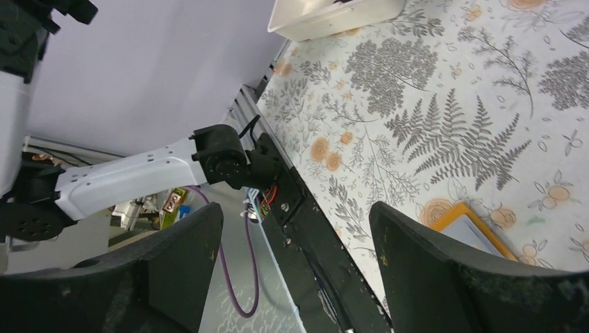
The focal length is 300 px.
How far from the camera would you say the surface at (x=184, y=261) is (inches)? Answer: 3.9 in.
Is it the surface at (x=411, y=298) or the surface at (x=75, y=80) that's closer to the camera? Answer: The surface at (x=411, y=298).
Looking at this photo, what's the depth of the surface at (x=234, y=165) (inches)? Answer: 17.7 in.
distance camera the surface at (x=517, y=112)
Use inches. Answer: 10.6 in.
